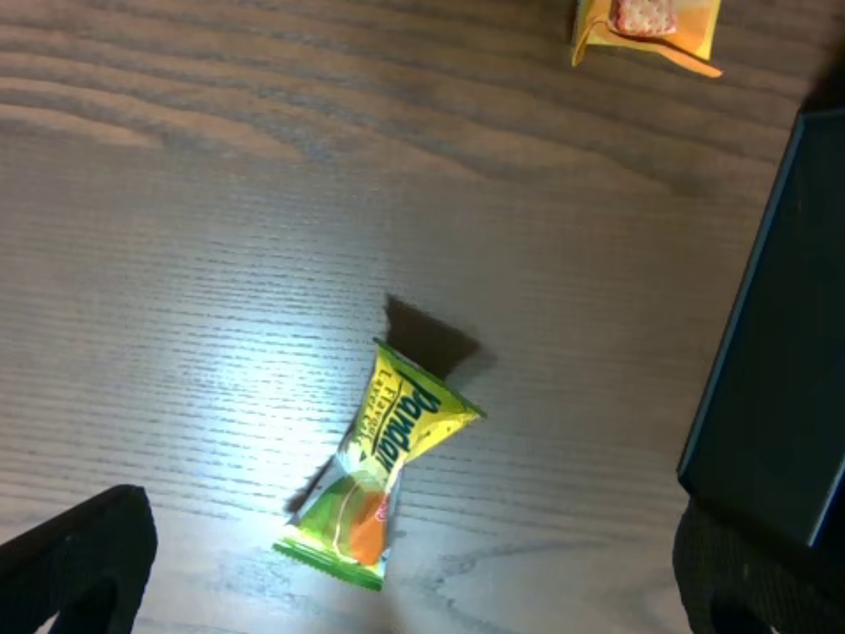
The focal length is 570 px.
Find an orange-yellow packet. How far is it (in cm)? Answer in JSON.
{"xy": [682, 44], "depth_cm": 21.2}
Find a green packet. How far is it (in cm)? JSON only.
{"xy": [416, 412], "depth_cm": 23.7}
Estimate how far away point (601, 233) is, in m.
0.255
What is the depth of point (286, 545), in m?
0.272
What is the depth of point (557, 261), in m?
0.258
